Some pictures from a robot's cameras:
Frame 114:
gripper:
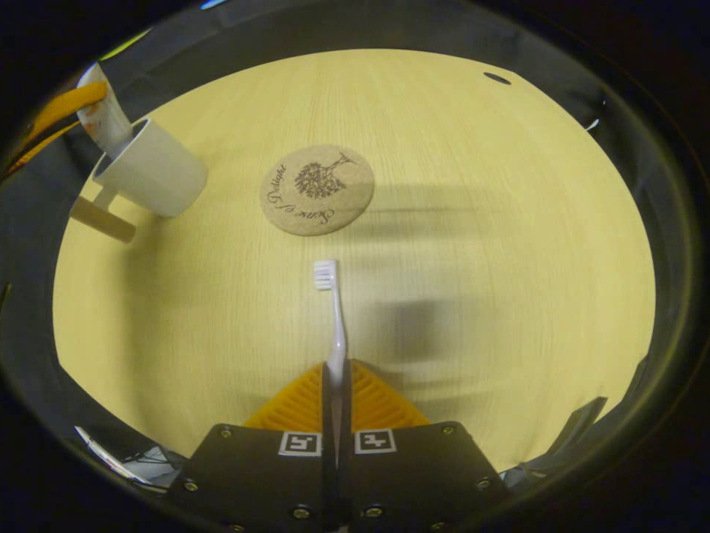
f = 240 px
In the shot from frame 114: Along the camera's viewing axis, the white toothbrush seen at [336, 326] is 16 cm out.
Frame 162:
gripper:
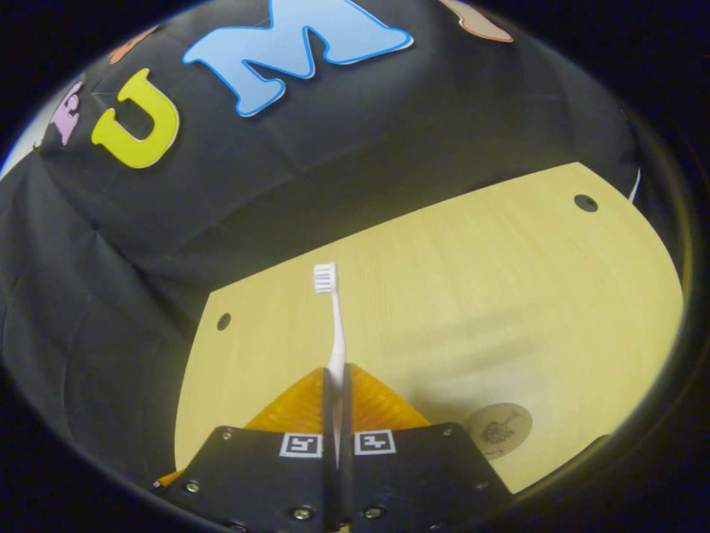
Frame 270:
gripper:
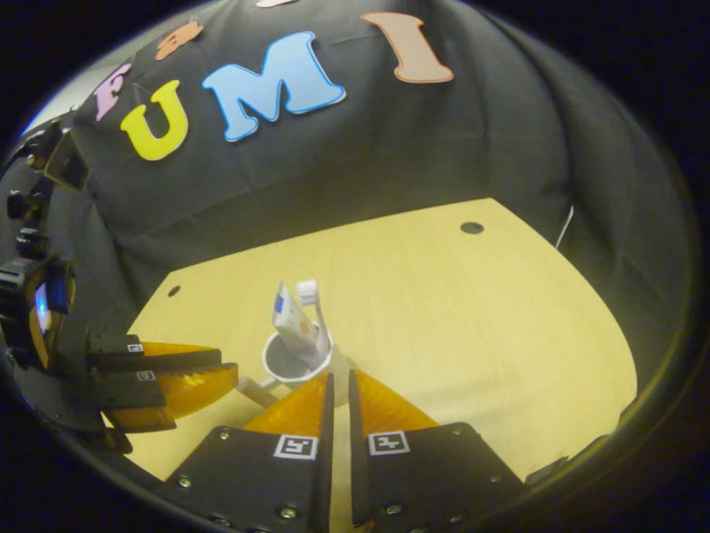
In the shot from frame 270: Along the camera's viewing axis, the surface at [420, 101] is 42 cm out.
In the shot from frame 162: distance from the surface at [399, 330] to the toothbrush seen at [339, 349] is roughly 21 cm
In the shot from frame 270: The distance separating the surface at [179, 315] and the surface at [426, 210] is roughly 76 cm.
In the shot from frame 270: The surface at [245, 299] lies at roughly 49 cm from the camera.
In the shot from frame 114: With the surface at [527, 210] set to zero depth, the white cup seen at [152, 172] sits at -4 cm.
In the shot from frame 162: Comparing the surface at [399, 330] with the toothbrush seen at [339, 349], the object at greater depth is the surface at [399, 330].
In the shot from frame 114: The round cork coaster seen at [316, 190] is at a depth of 19 cm.
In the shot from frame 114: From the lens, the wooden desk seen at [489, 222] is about 17 cm away.
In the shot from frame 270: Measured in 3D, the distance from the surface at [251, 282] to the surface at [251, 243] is 25 cm.
